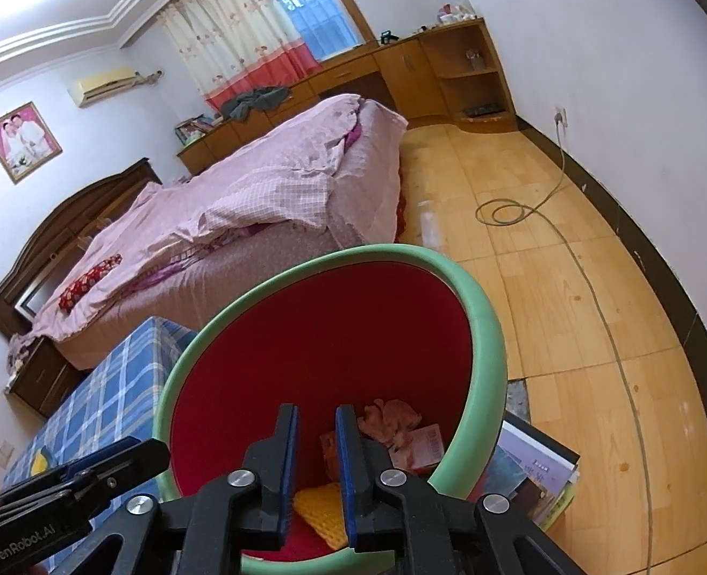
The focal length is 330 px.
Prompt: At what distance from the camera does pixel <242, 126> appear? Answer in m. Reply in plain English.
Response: Along the camera's viewing axis, pixel <242, 126> is 2.87 metres out.

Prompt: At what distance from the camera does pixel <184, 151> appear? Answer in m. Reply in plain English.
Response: Along the camera's viewing axis, pixel <184, 151> is 3.12 metres out.

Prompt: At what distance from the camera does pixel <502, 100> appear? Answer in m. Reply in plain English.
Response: Along the camera's viewing axis, pixel <502, 100> is 1.89 metres out.

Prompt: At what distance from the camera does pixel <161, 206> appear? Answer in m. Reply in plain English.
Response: Along the camera's viewing axis, pixel <161, 206> is 2.01 metres out.

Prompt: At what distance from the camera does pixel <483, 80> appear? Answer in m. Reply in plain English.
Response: Along the camera's viewing axis, pixel <483, 80> is 1.90 metres out.

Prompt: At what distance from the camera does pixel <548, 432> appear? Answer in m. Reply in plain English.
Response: Along the camera's viewing axis, pixel <548, 432> is 0.58 metres out.

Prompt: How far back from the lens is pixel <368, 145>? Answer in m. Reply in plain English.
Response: Seen from the camera, pixel <368, 145> lies at a depth of 1.19 metres.

